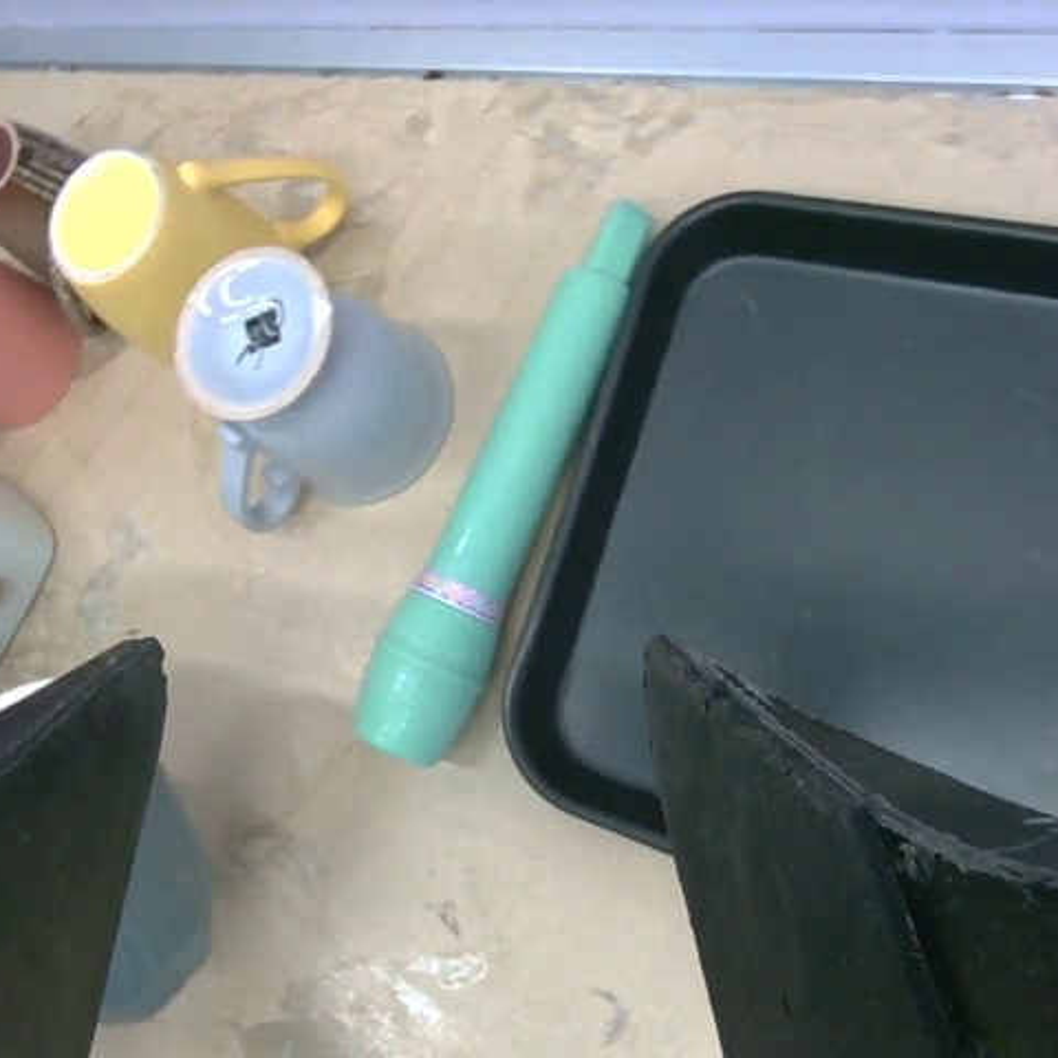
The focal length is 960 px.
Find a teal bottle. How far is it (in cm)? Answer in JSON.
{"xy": [437, 649], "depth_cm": 35.5}
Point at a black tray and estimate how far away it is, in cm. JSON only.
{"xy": [948, 474], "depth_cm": 33.6}
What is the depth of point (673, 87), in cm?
40.1
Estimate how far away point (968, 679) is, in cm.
32.3
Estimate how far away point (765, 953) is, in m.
0.098
